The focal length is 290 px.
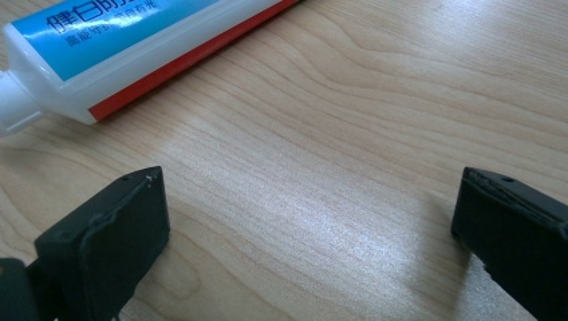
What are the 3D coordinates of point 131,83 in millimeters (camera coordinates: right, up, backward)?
(-54, 27, -104)

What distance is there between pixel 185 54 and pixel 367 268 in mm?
101

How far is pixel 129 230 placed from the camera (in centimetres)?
6.6

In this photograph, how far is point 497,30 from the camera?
0.456ft

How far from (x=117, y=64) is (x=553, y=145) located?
162mm

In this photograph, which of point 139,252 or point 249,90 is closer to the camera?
point 139,252

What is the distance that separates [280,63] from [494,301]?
0.382 feet

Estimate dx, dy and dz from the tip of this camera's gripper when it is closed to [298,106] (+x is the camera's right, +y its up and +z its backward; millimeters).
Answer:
(-3, 29, -7)

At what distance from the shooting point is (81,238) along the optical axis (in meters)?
0.05

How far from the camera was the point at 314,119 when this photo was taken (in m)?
0.12

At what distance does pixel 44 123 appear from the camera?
0.384ft

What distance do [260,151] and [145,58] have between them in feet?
0.17

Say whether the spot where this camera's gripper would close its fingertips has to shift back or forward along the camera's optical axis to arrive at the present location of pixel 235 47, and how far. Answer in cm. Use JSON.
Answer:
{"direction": "forward", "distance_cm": 2.2}

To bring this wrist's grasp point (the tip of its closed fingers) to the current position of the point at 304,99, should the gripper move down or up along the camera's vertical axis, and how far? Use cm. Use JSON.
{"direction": "up", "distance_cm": 3.2}

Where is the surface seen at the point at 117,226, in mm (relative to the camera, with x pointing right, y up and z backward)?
(-35, -14, -61)

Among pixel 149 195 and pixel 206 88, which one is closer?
pixel 149 195

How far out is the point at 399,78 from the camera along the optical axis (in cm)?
12.6

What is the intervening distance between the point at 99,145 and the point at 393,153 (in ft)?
0.37

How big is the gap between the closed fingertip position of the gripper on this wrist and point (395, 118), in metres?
0.04

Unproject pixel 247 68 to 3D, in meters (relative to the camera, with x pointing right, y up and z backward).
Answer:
(-0.016, 0.041, -0.129)

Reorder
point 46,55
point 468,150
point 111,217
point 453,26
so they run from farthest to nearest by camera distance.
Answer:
point 453,26
point 468,150
point 46,55
point 111,217

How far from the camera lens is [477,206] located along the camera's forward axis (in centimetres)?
7.4

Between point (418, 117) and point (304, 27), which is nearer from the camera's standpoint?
point (418, 117)

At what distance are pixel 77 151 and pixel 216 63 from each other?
0.07m

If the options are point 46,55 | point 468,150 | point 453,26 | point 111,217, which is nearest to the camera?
point 111,217

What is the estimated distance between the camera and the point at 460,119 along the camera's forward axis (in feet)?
0.38

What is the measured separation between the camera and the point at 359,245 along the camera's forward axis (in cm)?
9.5
